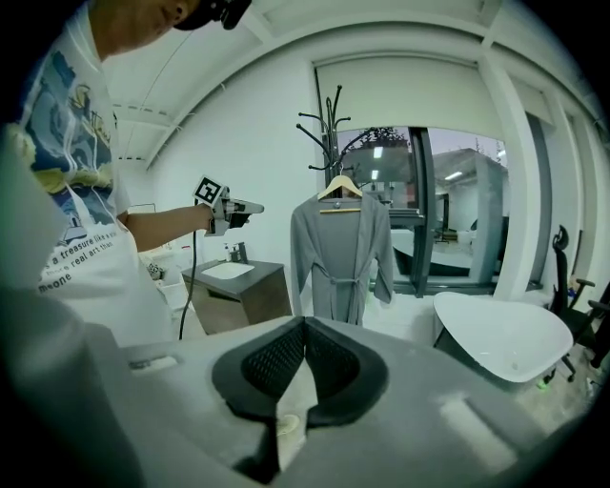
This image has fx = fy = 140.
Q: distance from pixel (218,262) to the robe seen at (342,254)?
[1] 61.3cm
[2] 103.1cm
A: 2
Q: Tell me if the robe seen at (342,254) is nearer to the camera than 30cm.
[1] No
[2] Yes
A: 1
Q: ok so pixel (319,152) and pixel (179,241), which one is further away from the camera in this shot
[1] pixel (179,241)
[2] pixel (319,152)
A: 1
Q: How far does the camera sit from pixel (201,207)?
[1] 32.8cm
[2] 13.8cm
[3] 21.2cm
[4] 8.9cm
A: 1
